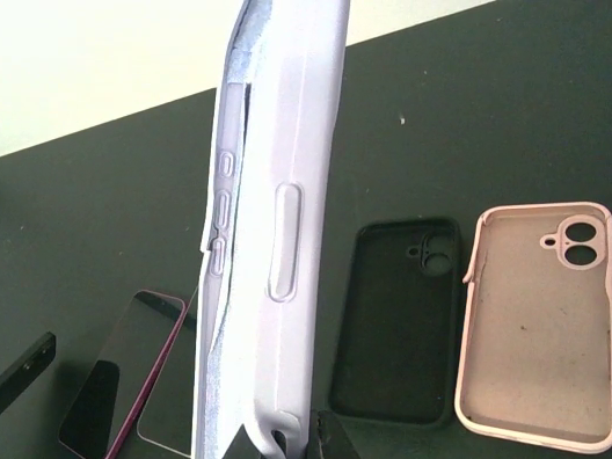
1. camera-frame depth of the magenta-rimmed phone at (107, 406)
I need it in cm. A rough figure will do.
About 37 centimetres from the camera.
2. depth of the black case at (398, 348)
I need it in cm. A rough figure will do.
About 29 centimetres from the camera.
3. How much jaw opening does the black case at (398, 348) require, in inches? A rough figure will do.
3 inches
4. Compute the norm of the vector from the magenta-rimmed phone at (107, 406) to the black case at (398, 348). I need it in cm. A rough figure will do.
Straight line: 24 centimetres.
